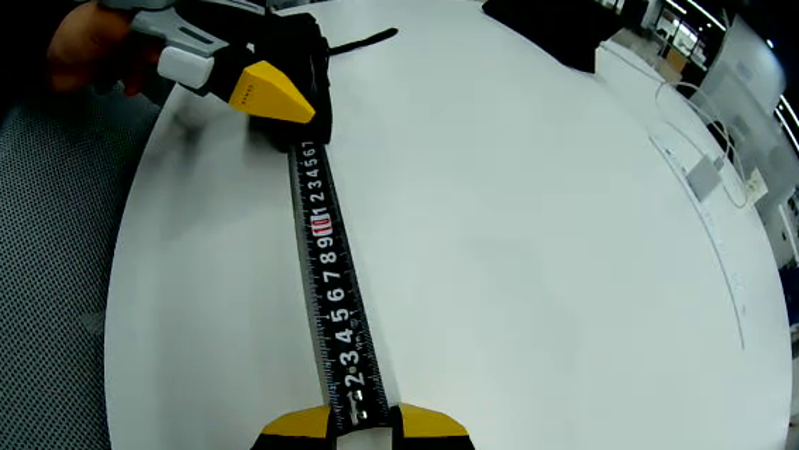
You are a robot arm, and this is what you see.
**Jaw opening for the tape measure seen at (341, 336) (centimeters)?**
About 2.3 cm

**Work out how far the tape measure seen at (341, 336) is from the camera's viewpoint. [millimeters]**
About 118 mm

